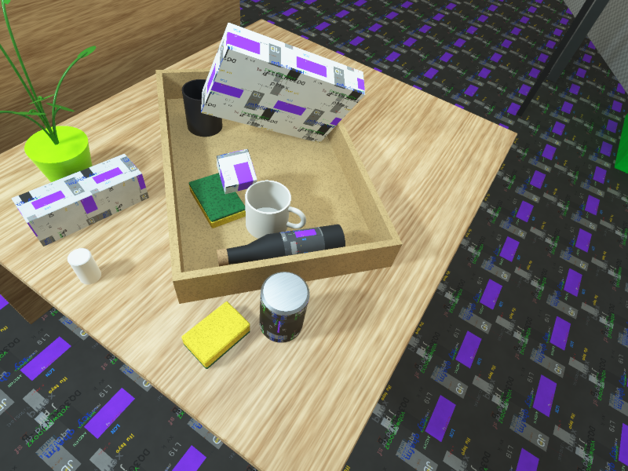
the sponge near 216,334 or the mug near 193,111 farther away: mug
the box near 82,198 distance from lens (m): 0.709
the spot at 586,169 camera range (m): 2.171
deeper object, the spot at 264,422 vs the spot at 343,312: spot at 343,312
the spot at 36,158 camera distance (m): 0.720
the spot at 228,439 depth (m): 0.569
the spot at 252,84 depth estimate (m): 0.779
